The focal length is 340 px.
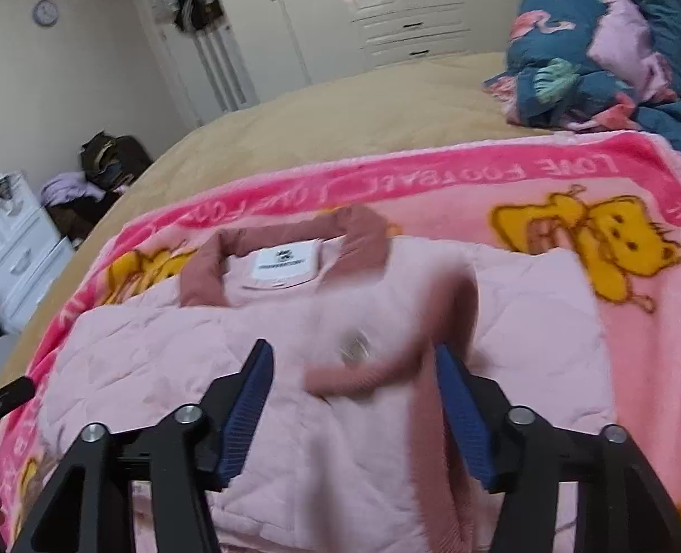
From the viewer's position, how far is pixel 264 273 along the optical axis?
37.1 centimetres

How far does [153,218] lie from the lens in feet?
2.080

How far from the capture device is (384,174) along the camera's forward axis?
1.613 feet

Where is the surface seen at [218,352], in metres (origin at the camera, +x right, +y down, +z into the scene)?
(-0.085, 0.053, 0.226)

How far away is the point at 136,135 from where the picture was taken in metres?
2.258

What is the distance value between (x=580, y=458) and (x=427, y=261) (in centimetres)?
25.3

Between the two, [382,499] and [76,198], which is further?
[76,198]

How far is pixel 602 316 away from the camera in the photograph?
23.1 cm

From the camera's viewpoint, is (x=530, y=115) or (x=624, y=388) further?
(x=530, y=115)

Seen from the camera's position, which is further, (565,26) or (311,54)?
(311,54)

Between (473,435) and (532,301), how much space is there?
164 mm

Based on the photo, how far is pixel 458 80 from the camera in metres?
0.899

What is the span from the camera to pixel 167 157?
1145 mm

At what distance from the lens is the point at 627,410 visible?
0.167m

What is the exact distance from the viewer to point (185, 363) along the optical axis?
226 mm

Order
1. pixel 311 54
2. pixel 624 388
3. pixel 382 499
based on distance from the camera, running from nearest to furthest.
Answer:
1. pixel 382 499
2. pixel 624 388
3. pixel 311 54

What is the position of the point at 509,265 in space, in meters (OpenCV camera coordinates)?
(0.131, -0.007, 0.244)

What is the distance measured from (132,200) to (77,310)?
0.560 m

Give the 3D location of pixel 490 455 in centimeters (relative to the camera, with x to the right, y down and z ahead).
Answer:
(3.4, 4.2, 6.6)

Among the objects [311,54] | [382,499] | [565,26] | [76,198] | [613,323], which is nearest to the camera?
[382,499]

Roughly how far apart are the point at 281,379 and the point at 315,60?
2.391m

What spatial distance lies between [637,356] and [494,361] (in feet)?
0.468
